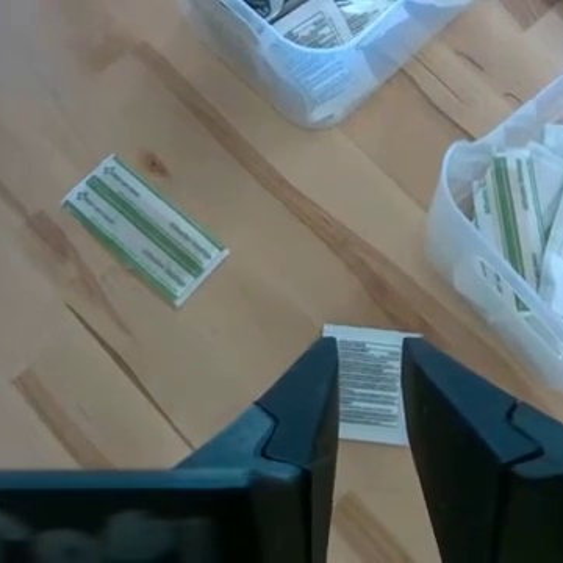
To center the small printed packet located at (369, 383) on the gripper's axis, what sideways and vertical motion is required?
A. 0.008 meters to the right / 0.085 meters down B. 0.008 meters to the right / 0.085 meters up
A.
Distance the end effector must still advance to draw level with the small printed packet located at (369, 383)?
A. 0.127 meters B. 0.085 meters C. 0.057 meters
A.
